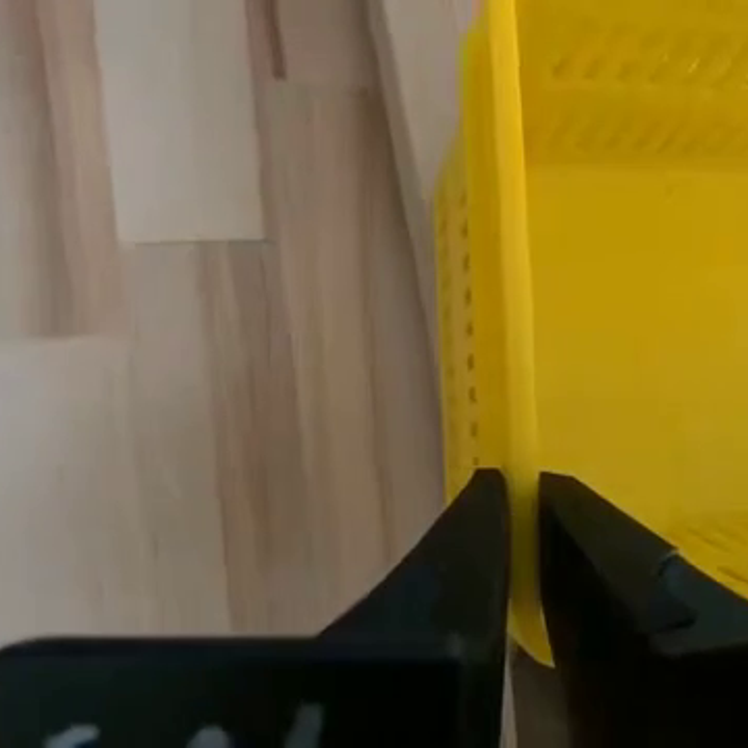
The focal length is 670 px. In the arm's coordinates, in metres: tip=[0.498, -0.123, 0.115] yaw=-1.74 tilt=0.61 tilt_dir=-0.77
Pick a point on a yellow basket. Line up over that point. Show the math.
Yellow basket: at (510, 445)
Where the gripper would land: (360, 479)
Gap right in the picture ≈ -0.005 m (measured parallel to the ground, though from here the point appears right of the landing spot)
Gap up in the picture ≈ 0.007 m
Picture right, in the arm's axes = (cos(yaw), sin(yaw)) = (cos(-1.74), sin(-1.74)) = (-0.168, -0.986)
Picture up, in the arm's axes = (-sin(yaw), cos(yaw)) = (0.986, -0.168)
Move = gap right · picture right + gap up · picture up = -0.005 · (-0.168, -0.986) + 0.007 · (0.986, -0.168) = (0.008, 0.004) m
Goal = tip + move = (0.498, -0.123) + (0.008, 0.004) = (0.506, -0.119) m
Length of the move = √(0.008² + 0.004²) = 0.009 m
Already lined up (within 0.02 m)? 0.009 < 0.02, so yes
